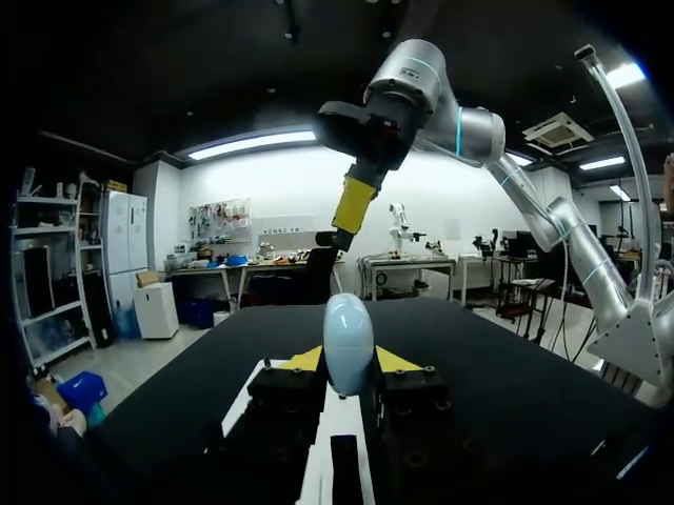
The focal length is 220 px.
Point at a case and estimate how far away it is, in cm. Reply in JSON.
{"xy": [349, 342], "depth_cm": 9.0}
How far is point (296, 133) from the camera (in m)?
2.484
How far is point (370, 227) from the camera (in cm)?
309.2
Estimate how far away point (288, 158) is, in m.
2.987
